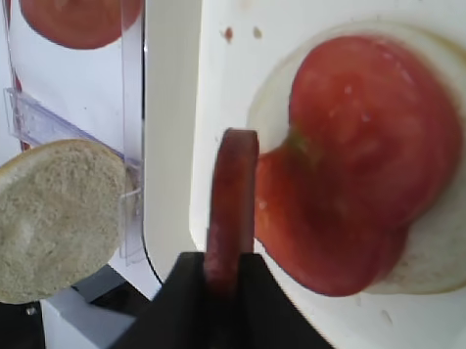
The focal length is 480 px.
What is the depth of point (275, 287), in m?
0.097
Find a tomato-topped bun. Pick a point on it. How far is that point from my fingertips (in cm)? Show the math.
Where the fingertips would meet: pixel (222, 290), depth ~ 11.9 cm
Tomato-topped bun: pixel (393, 181), depth ~ 13.7 cm
Ahead = object depth - fingertip depth = 13.7 - 11.9 = 1.8 cm
Right of the fingertips ~ 4.9 cm
Down from the fingertips ~ -2.7 cm
Distance = sqrt(ahead**2 + right**2 + down**2) = sqrt(1.8**2 + 4.9**2 + (-2.7)**2) = 5.9 cm
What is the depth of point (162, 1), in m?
0.193
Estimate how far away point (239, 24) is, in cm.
19.2
